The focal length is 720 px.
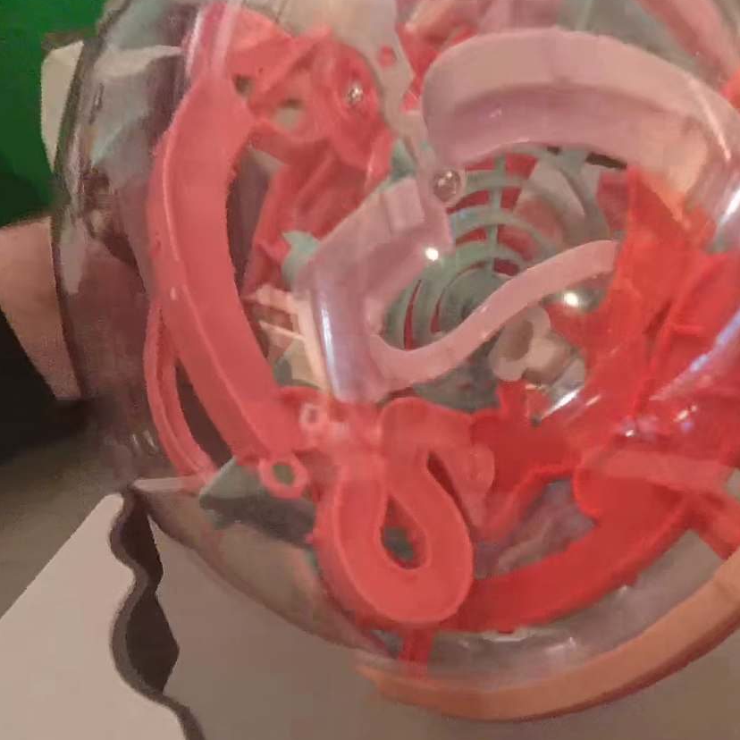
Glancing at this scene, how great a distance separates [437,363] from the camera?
10.9 cm

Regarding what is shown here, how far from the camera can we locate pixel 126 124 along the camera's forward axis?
133 millimetres

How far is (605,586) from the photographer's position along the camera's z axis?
3.88 inches

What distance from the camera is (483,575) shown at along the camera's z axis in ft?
0.345

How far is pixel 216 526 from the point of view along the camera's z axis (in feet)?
0.396

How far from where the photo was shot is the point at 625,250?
10.4 cm

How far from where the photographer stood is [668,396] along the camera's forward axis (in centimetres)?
9.9
